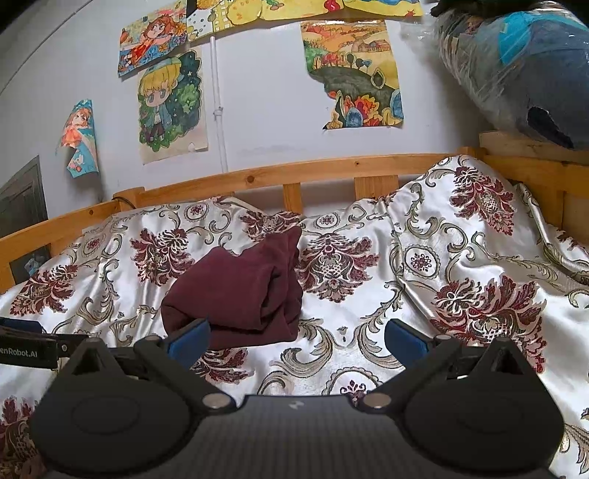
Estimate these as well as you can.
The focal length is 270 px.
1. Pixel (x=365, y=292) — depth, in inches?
16.1 inches from the camera.
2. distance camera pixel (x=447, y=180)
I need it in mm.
About 508 millimeters.
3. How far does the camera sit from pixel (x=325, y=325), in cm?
Roughly 34.6 centimeters.
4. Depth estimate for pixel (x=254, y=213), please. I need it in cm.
I'd estimate 71.4 centimeters.
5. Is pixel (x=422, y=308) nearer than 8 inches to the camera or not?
No.
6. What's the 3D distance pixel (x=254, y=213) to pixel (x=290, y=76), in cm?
41.5 centimeters
